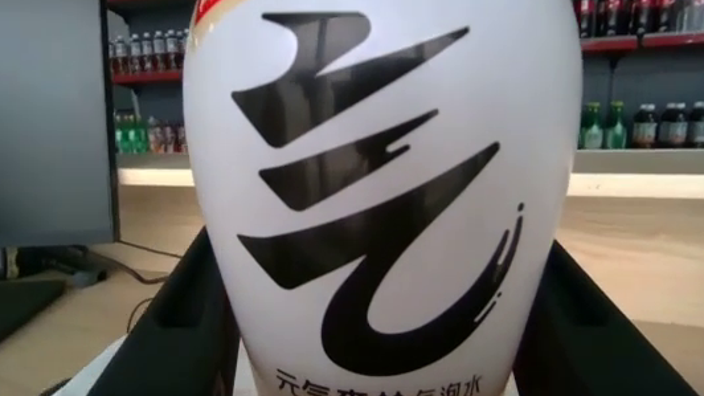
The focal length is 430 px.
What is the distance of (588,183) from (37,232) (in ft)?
1.875

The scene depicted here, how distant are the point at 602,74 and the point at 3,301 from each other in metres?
2.007

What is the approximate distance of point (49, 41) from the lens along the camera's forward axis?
0.472 m

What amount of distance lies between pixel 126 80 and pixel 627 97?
6.872 ft

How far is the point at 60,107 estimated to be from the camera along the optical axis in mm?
470

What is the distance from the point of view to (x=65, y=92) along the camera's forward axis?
1.543ft

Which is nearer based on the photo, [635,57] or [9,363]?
[9,363]

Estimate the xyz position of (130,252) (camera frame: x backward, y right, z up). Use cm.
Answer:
(-62.9, -33.1, -8.1)

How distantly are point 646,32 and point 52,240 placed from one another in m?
1.835

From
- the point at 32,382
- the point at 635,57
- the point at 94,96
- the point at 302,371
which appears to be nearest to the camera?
the point at 302,371

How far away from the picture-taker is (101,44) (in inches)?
18.61

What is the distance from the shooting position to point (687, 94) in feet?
5.544

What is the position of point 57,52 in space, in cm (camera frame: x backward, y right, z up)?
(-47.1, -32.8, 16.2)

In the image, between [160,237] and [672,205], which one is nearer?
[672,205]

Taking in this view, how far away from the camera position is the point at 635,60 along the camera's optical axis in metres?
1.694

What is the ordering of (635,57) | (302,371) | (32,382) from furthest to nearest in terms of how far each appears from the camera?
(635,57)
(32,382)
(302,371)

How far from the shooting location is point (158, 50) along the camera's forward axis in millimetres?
1822

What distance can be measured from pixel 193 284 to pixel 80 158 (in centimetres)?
47.1

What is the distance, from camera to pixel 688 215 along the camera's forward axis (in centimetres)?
44.3

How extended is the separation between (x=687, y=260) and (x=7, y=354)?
2.377 ft

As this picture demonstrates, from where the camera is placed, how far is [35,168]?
18.56 inches

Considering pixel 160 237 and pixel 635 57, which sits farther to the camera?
pixel 635 57

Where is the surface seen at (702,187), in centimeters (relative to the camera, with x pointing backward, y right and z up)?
(-36.1, 28.3, 0.8)
